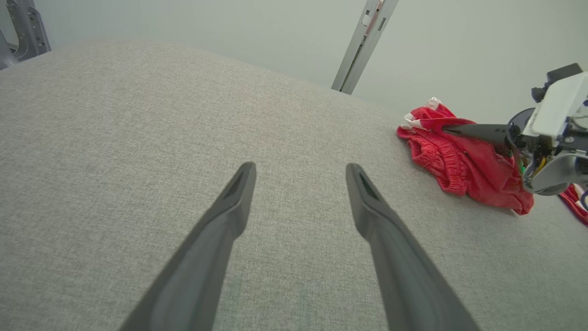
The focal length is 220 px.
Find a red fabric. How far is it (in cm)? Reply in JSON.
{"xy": [472, 171], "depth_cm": 26.8}
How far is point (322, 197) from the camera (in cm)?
22.0
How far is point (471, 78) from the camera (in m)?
0.71
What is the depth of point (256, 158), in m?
0.23
